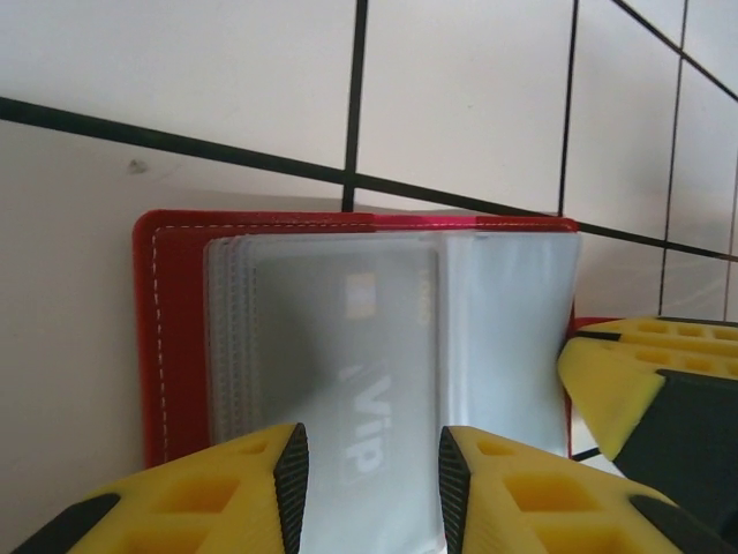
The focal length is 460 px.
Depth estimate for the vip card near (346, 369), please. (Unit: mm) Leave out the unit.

111

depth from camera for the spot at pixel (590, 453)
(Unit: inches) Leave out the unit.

8.1

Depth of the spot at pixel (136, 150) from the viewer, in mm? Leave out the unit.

92

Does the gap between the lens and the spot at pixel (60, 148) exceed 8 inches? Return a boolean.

false

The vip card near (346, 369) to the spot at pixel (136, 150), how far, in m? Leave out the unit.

0.067

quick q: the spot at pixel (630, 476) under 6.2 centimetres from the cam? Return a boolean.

false

